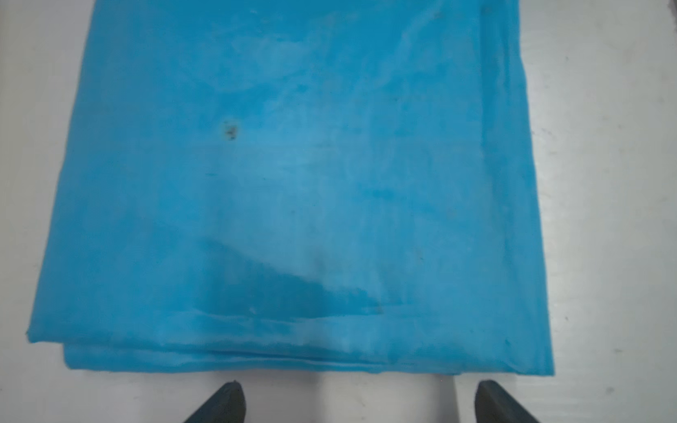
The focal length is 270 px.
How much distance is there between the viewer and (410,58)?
0.431 ft

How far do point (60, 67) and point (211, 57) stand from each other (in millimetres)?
120

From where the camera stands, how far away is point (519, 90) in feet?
0.406

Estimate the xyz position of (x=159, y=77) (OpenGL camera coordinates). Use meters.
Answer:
(-0.096, 0.067, -0.145)

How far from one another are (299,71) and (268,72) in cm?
1.6

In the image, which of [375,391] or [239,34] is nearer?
[375,391]

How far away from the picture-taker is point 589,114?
0.124m

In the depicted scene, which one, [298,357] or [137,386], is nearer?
[298,357]

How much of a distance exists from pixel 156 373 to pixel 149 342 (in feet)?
0.082

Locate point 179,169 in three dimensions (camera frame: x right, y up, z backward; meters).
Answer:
(-0.079, 0.019, -0.133)

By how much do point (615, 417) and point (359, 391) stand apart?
97 mm

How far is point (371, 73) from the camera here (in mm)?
132

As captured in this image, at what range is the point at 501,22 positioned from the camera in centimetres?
13.0

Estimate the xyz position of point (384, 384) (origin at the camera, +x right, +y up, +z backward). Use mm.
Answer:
(19, -70, -116)

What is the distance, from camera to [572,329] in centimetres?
11.0

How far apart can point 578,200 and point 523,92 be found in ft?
0.160

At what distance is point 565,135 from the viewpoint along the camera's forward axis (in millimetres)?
123

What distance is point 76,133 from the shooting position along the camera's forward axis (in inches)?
5.87

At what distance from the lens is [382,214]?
0.386 feet
